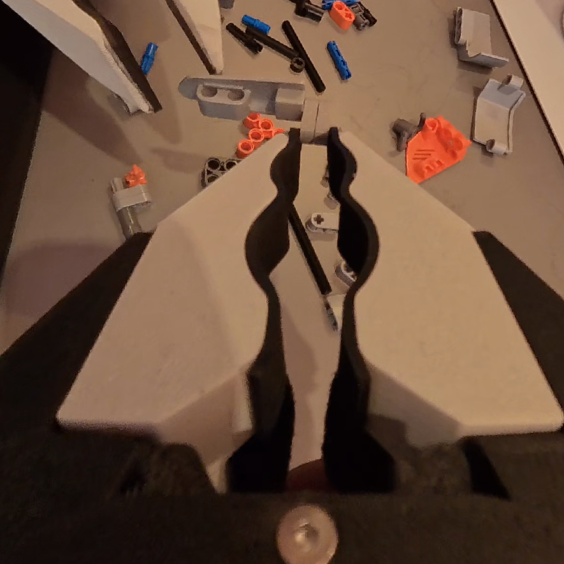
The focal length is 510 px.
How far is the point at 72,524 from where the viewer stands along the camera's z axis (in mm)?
57

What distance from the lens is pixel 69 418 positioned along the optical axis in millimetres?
70

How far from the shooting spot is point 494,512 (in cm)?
5.6

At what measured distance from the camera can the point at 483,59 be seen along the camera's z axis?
0.272 meters

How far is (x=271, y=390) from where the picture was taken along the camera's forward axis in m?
0.212

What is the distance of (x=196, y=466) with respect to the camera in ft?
0.210

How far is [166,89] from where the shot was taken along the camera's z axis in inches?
9.44

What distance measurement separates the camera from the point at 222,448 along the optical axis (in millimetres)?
80

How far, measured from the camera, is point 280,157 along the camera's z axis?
0.114m
